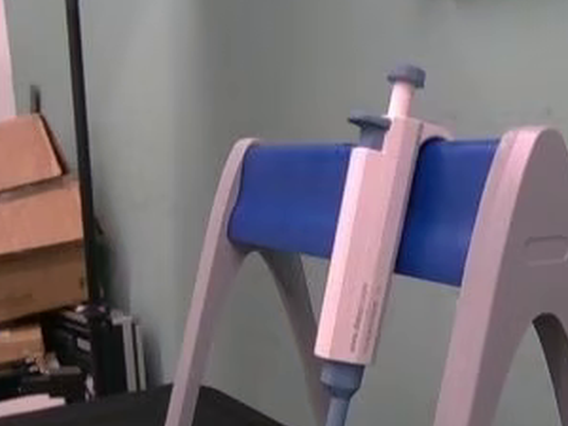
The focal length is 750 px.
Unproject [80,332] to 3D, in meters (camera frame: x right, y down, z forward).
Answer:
(-0.444, 0.268, 1.718)

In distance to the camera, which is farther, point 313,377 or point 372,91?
point 372,91

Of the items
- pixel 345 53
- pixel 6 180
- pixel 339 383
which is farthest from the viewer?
pixel 6 180

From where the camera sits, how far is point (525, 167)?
0.980 feet

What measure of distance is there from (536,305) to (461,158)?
7.9 centimetres

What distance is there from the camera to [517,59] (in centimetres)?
79.4

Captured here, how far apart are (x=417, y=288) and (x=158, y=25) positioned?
0.90 meters

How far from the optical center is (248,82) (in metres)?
1.29

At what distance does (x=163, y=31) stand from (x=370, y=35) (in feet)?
2.19

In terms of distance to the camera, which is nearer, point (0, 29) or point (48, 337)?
point (48, 337)

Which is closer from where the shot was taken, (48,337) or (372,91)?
(372,91)

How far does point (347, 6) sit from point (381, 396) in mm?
539

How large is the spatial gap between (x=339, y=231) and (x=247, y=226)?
168 millimetres

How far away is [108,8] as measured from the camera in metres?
1.81

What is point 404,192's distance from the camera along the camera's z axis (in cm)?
35.5

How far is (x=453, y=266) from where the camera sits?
0.33 metres

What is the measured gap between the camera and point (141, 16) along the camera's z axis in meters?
1.66

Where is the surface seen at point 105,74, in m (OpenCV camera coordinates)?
(-0.407, -0.316, 1.866)

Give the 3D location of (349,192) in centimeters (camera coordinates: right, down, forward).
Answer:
(3.2, -1.0, 35.8)

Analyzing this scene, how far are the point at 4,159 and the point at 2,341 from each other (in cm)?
41.1

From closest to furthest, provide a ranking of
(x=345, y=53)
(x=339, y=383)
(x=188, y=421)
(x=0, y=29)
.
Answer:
(x=339, y=383)
(x=188, y=421)
(x=345, y=53)
(x=0, y=29)

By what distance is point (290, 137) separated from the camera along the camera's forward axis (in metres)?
1.19

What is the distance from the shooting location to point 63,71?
216.5 centimetres
